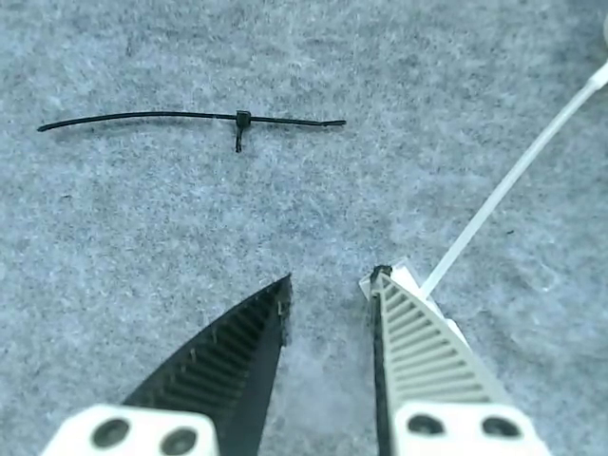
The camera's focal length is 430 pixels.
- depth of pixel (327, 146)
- 145 millimeters.
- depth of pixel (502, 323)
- 141 millimeters.
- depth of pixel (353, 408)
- 151 millimeters.
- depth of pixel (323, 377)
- 151 millimeters.
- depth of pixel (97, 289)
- 162 millimeters.
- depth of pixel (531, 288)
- 138 millimeters.
